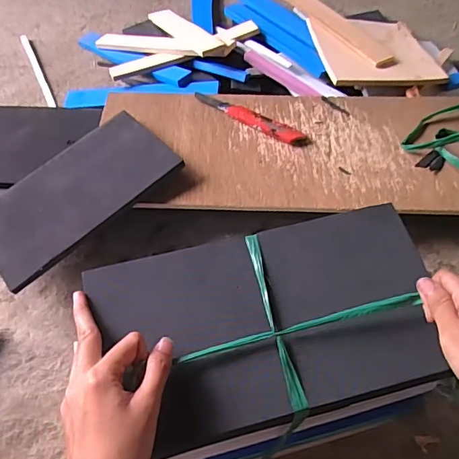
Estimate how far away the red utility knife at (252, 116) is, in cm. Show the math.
Edges: (194, 95), (309, 143)
Physical span parallel to the image plane ≈ 19.8 cm
Span in pixels = √((309 − 194)² + (143 − 95)²) = 125 px
Focal length ≈ 460 px
Depth = focal length × physical span ÷ span in pixels = 460 × 19.8 ÷ 125 = 72.9 cm
